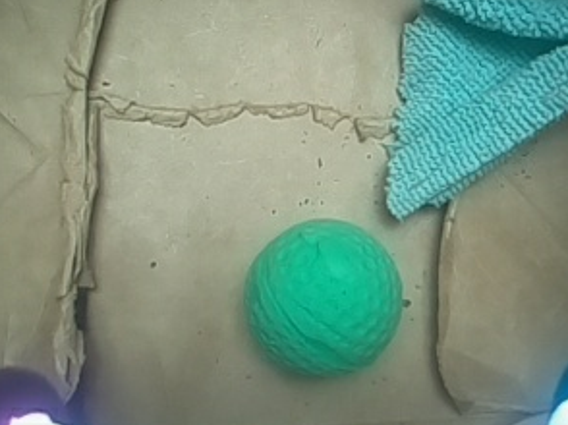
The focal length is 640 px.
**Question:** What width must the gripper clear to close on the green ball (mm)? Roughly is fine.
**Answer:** About 41 mm.

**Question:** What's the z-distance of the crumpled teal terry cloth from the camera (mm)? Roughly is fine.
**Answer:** 163 mm, roughly.

